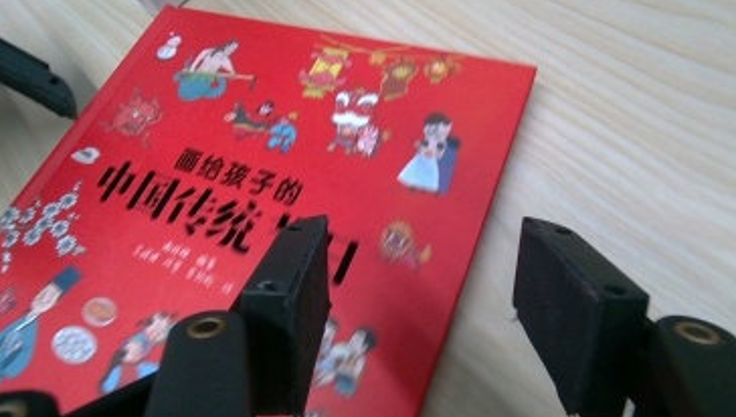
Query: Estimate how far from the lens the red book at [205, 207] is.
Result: 153 mm
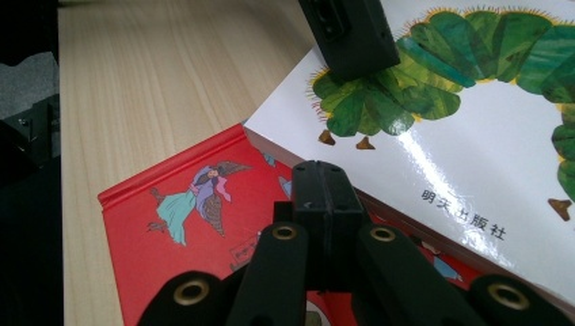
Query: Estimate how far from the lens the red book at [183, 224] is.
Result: 117 mm
